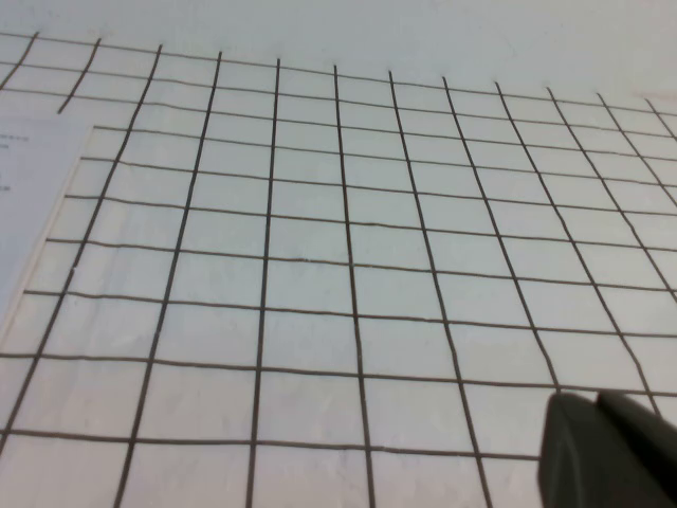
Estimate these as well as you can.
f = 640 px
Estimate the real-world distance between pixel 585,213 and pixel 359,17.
Approximately 10.2 inches
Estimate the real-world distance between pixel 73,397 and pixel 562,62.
Approximately 21.0 inches
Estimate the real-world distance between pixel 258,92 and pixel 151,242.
Approximately 8.0 inches
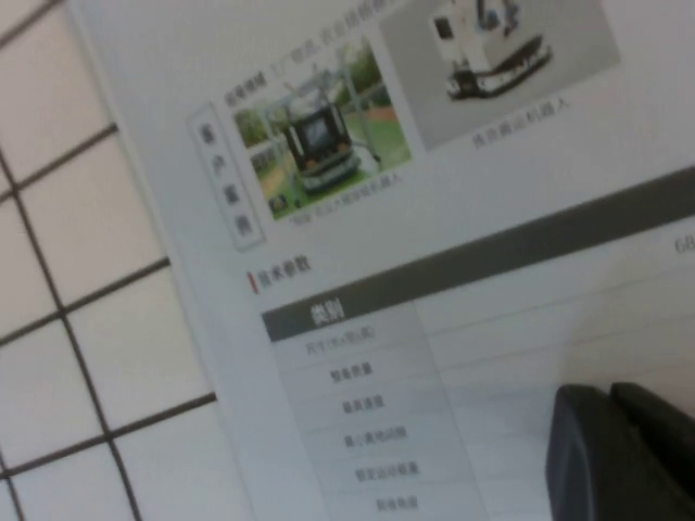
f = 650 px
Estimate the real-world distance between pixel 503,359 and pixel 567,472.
Approximately 1.0 inches
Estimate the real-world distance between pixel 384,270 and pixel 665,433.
Approximately 2.3 inches
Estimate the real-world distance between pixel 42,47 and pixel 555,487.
Approximately 7.1 inches
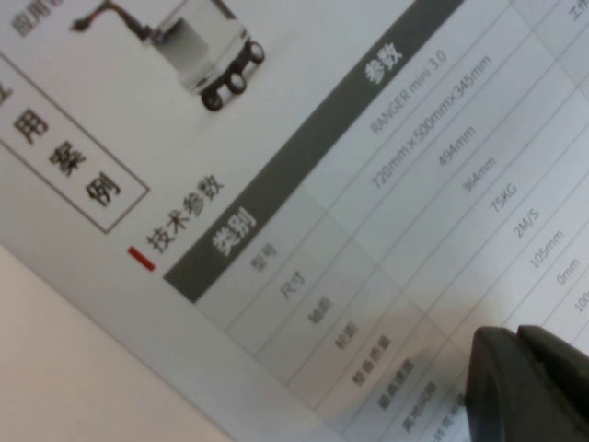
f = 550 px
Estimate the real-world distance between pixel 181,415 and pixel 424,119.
Approximately 3.3 inches
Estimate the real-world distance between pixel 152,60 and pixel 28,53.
Approximately 0.9 inches
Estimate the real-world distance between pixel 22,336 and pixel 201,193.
Approximately 1.7 inches
